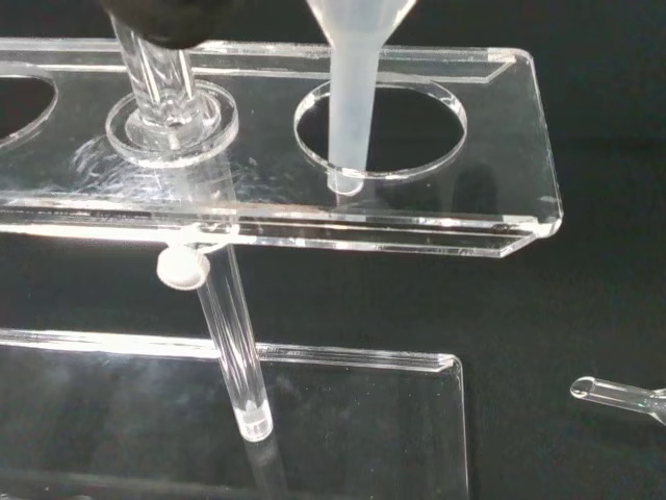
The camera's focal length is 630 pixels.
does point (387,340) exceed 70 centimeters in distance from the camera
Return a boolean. False
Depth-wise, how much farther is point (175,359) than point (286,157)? 17.7 centimeters.
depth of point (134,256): 39.0 centimeters.
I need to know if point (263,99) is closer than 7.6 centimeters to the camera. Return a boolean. False
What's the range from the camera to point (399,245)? 14.8 centimeters.
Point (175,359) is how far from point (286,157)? 20.7 centimeters.
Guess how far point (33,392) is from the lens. 32.7 centimeters.
